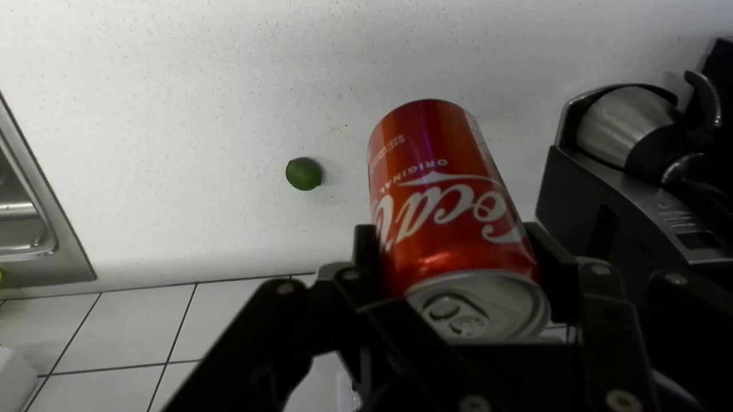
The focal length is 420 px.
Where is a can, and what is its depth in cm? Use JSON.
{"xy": [459, 262], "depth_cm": 12.2}
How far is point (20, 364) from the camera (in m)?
0.633
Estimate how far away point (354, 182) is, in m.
0.797
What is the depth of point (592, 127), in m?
0.735
